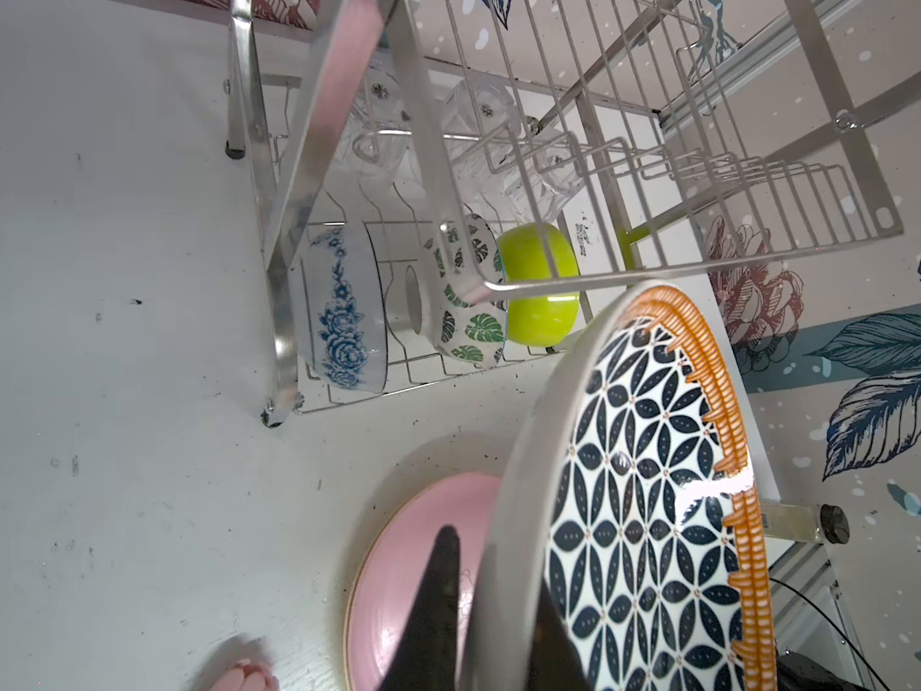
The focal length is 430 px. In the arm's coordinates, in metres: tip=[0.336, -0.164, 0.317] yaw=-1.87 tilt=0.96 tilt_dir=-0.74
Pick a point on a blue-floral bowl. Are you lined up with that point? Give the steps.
Blue-floral bowl: pixel (339, 310)
Spot straight below the gripper: (274, 499)
Offset right in the image ≈ 0.001 m
Offset up in the image ≈ 0.102 m
Image right, in the arm's axes = (cos(yaw), sin(yaw)) = (cos(-1.87), sin(-1.87)) = (-0.295, -0.956)
Image up, in the arm's axes = (-sin(yaw), cos(yaw)) = (0.956, -0.295)
Move = offset right × image right + offset up × image up = 0.001 × (-0.295, -0.956) + 0.102 × (0.956, -0.295) = (0.097, -0.031) m
Goal = tip + move = (0.336, -0.164) + (0.097, -0.031) = (0.433, -0.195) m
Length of the move = √(0.097² + (-0.031)²) = 0.102 m
Lined up (within 0.02 m)? 0.102 ≥ 0.02, so no
